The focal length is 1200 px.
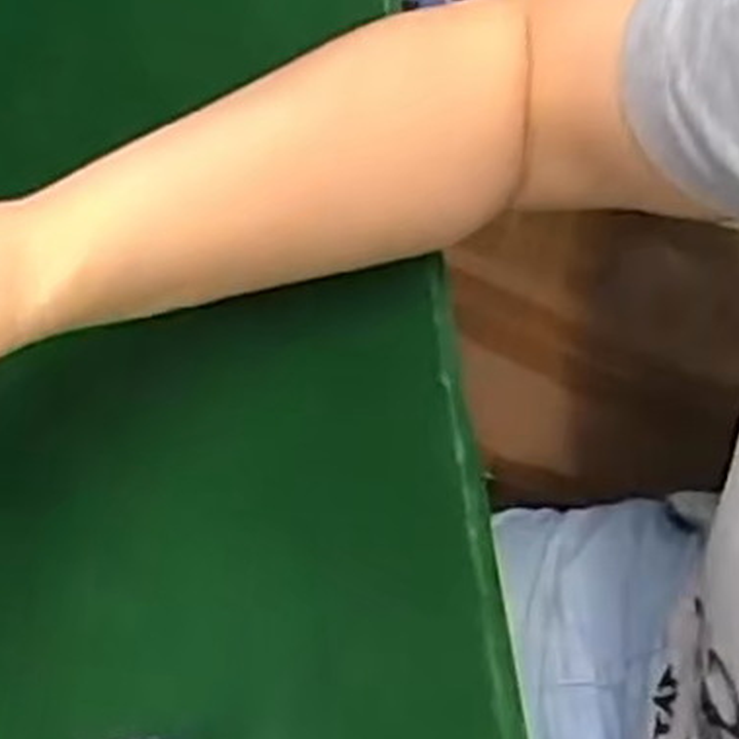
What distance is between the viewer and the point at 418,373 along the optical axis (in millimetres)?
408

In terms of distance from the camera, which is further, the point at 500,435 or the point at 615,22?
the point at 500,435

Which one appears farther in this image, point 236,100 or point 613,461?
point 613,461

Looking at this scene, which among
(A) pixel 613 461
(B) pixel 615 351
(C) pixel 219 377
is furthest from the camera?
(A) pixel 613 461

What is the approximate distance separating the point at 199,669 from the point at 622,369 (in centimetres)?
36.0

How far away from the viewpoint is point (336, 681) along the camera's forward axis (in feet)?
1.161

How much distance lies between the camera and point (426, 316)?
1.365ft

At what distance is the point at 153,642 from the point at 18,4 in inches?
15.94

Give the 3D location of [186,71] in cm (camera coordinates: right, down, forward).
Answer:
(-11.0, -17.9, 70.6)

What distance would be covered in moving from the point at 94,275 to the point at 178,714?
127mm

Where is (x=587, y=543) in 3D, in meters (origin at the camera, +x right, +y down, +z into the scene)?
(0.108, 0.086, 0.625)

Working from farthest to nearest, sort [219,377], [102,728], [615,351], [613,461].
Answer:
[613,461], [615,351], [219,377], [102,728]

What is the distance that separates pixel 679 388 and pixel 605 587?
116 mm

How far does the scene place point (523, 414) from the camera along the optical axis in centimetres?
71.7

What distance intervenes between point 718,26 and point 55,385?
219 mm

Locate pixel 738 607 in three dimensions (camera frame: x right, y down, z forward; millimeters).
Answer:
(100, 64, 347)

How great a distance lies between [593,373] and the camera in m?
0.663

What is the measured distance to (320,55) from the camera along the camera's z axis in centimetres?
38.7

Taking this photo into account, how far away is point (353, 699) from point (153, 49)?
446 mm

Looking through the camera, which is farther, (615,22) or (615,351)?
(615,351)

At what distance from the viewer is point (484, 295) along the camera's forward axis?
648mm

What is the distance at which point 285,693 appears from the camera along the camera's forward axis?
1.155 ft

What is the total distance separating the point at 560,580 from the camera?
61.6 centimetres
